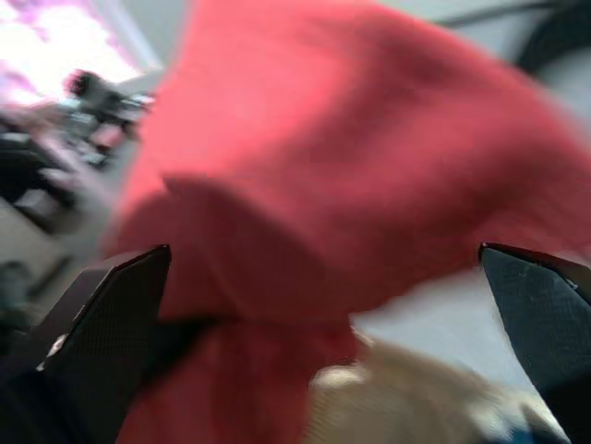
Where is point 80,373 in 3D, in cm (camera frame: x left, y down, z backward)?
(3.6, 2.6, -6.0)

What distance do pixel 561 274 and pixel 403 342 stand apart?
0.734m

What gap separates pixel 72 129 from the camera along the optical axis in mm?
1972

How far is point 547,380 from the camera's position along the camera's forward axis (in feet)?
0.275

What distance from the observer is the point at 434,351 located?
709 millimetres

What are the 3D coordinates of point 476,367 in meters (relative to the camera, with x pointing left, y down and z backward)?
(-0.338, 0.271, -0.660)

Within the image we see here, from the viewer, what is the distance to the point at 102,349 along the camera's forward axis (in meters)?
0.068

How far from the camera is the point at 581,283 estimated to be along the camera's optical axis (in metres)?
0.073

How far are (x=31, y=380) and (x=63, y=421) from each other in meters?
0.010

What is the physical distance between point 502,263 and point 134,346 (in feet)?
0.311

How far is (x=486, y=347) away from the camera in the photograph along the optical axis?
0.677 metres

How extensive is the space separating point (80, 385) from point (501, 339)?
775mm

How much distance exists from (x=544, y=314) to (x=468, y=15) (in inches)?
70.25

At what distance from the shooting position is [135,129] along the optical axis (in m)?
2.180

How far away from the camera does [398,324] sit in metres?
0.776

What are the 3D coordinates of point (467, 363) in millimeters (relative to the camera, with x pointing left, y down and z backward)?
(-327, 267, -671)

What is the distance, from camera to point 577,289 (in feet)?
0.236
